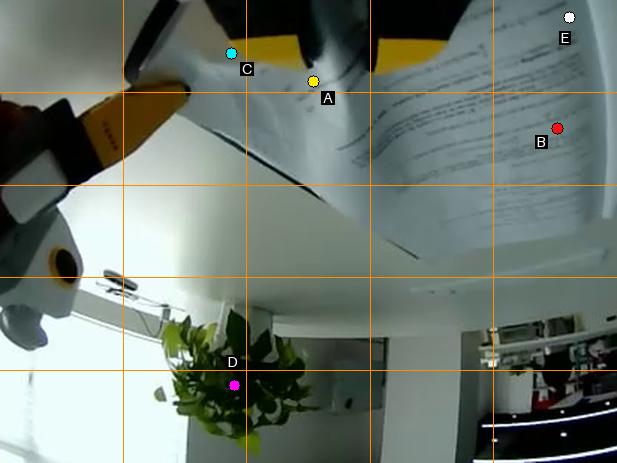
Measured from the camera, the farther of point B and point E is point B.
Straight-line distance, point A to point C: 0.04 m.
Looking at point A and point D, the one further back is point D.
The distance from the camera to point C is 0.11 m.
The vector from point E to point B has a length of 0.07 m.
